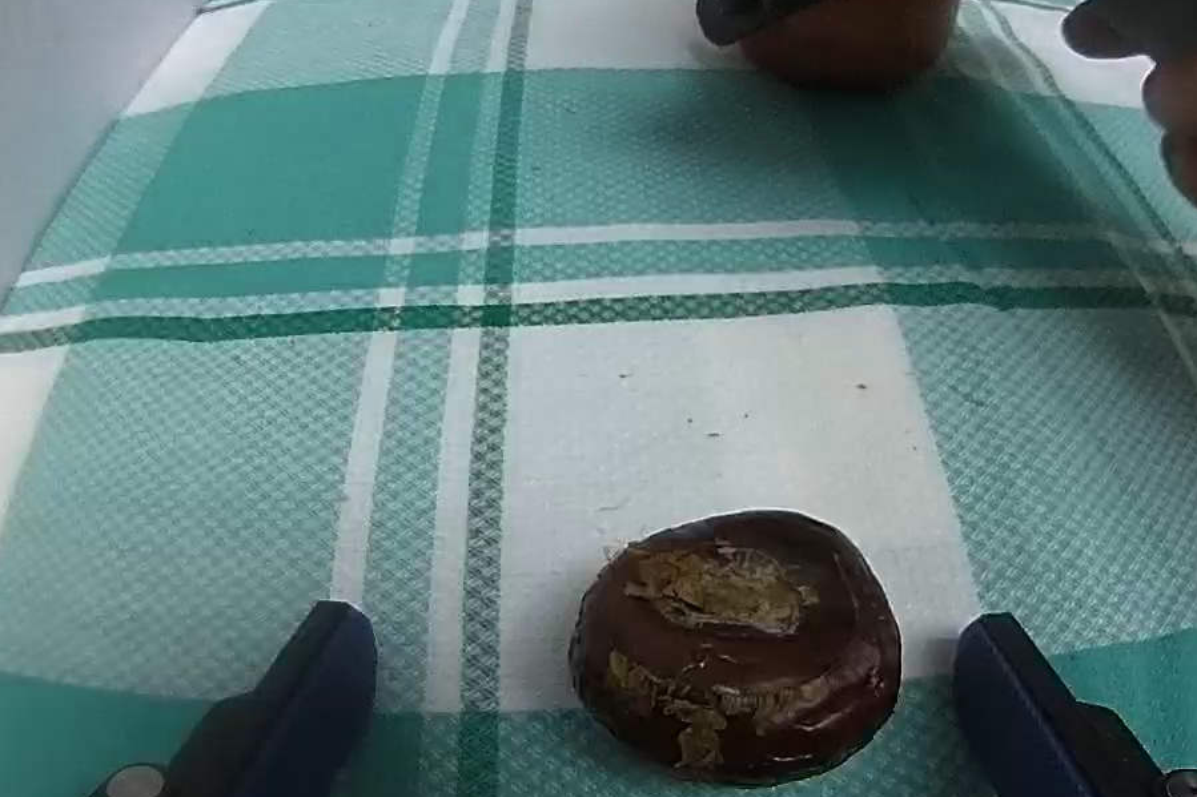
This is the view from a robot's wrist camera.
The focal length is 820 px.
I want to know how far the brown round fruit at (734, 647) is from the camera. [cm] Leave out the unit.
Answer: 9.6
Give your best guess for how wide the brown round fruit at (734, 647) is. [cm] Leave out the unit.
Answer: 4.1
